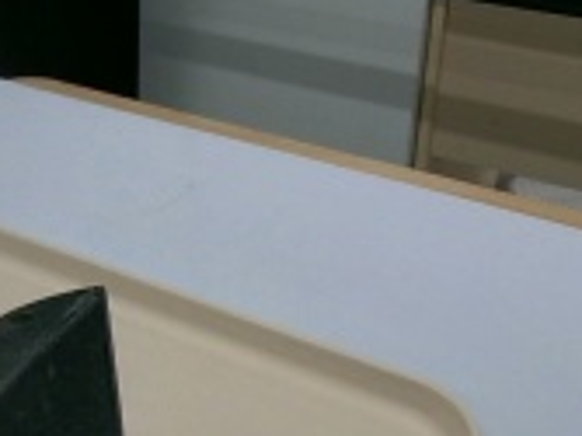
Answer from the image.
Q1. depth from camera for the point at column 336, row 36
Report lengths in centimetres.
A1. Somewhere near 154.5 cm.

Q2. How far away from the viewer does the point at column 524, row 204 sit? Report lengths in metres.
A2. 0.520 m or so.

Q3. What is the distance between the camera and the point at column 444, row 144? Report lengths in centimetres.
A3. 150.9 cm or so.

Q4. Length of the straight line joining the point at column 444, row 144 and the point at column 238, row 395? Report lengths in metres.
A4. Just about 1.305 m.

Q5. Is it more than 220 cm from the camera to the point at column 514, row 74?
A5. No.

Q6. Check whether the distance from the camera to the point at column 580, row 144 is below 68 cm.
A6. No.

